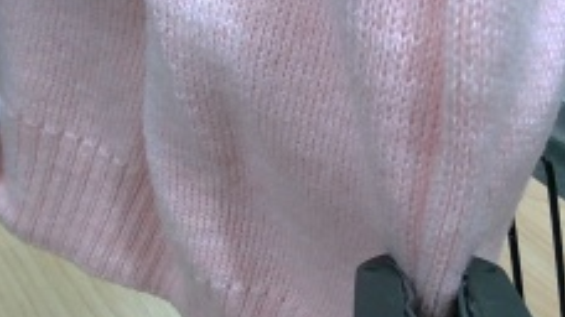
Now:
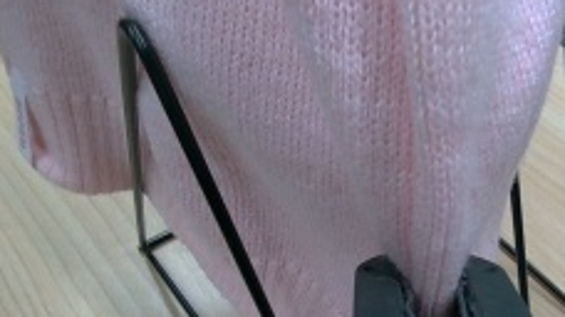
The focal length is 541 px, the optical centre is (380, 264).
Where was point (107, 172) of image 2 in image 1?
moved
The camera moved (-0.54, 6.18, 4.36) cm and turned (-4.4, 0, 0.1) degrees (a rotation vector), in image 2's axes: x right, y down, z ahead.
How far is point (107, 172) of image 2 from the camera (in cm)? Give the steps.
Match in image 1: it moved, so can't triangulate
Depth by eye ≈ 19.1 cm
